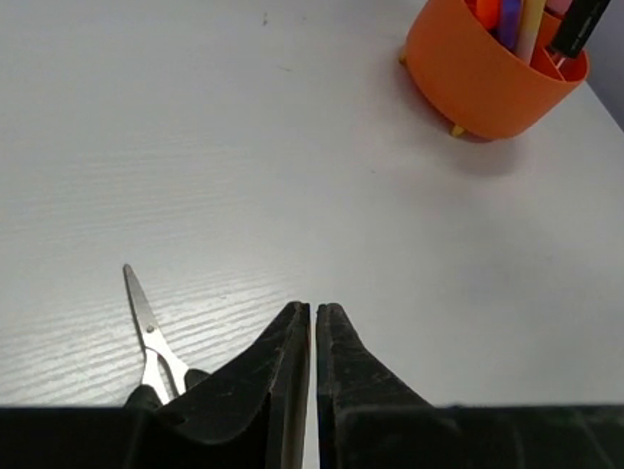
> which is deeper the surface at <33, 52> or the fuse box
I can't see the fuse box here.
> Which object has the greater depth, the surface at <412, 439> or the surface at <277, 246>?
The surface at <277, 246>.
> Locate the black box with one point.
I don't see the black box anywhere in the frame.
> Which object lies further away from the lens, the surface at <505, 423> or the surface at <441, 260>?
The surface at <441, 260>.
